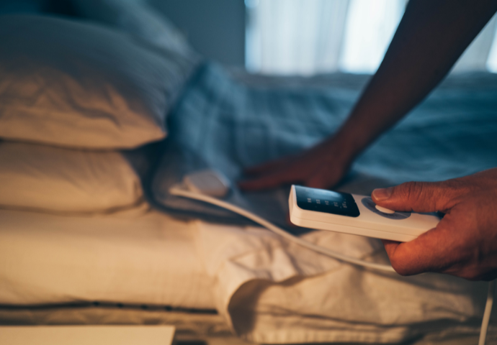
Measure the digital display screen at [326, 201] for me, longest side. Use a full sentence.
The real-world length of the digital display screen at [326, 201] comes to approximately 53mm.

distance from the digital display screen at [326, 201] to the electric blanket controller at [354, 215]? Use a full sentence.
From the digital display screen at [326, 201] to the electric blanket controller at [354, 215] it is 25mm.

